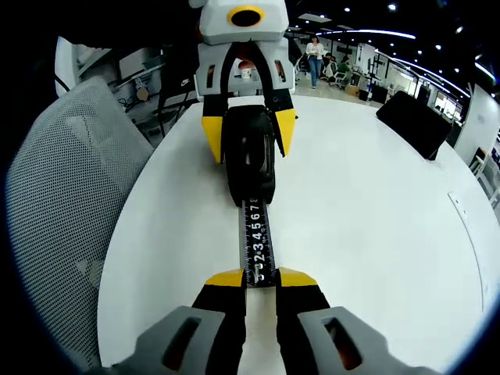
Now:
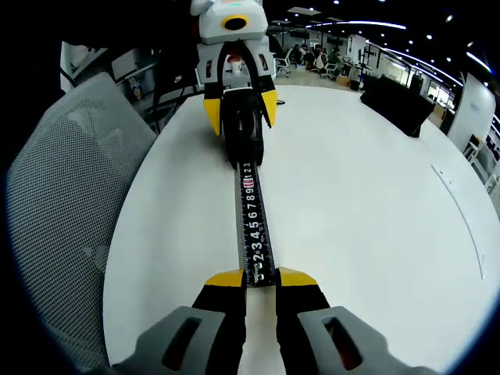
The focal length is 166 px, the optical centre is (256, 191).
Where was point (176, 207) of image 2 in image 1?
[168, 246]
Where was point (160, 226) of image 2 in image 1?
[151, 268]
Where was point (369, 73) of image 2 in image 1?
[377, 83]
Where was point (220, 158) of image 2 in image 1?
[222, 185]
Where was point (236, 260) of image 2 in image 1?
hidden
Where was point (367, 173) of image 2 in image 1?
[388, 209]
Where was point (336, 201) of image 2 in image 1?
[355, 250]
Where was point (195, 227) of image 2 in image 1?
[190, 276]
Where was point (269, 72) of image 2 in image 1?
[286, 85]
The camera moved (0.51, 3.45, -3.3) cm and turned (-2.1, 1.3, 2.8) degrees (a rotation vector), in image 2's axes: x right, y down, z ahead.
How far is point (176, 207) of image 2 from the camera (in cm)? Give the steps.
Same point in image 1: (168, 246)
Lens distortion: too large to triangulate
Depth ≈ 17.1 cm
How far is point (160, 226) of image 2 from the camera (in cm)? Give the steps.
Same point in image 1: (151, 268)
Lens distortion: too large to triangulate
Depth ≈ 15.5 cm
